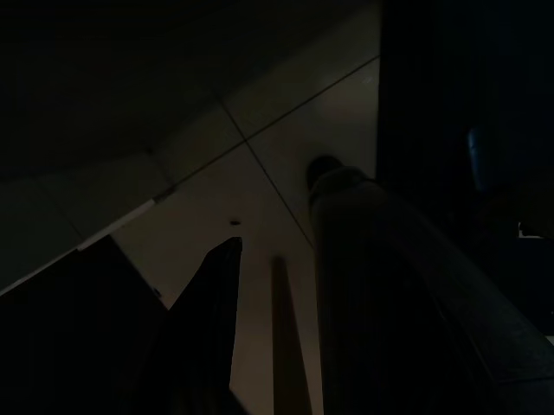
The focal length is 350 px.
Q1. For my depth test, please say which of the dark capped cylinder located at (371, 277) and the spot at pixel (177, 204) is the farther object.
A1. the spot at pixel (177, 204)

